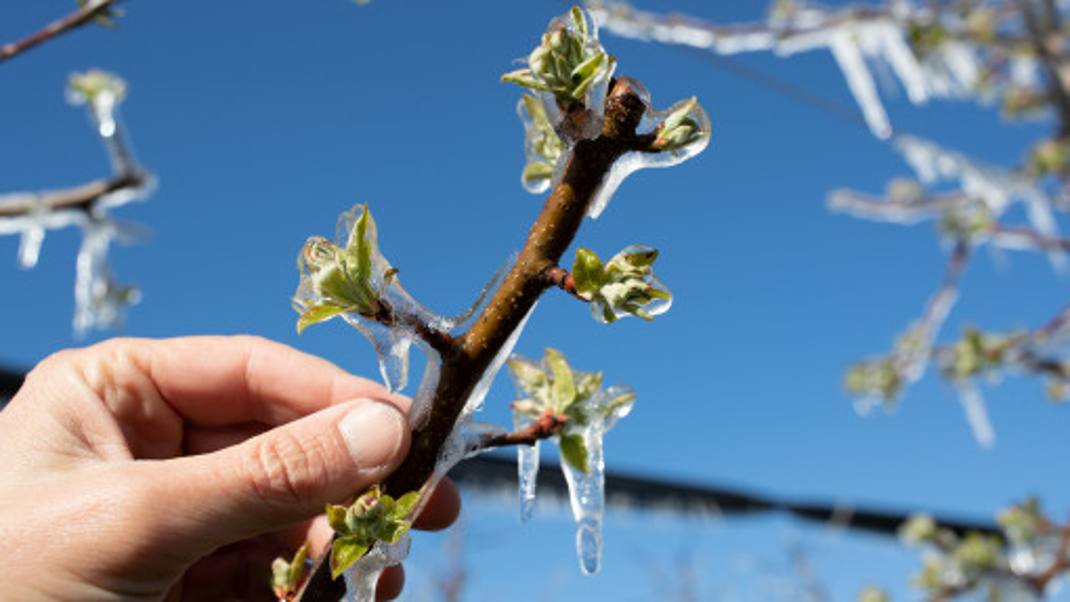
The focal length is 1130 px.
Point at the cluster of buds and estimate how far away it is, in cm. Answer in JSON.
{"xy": [340, 275], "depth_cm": 27.3}
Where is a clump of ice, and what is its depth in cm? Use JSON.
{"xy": [649, 158], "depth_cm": 28.6}
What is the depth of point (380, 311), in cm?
28.2
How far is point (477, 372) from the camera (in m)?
0.288
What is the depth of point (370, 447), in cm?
31.4
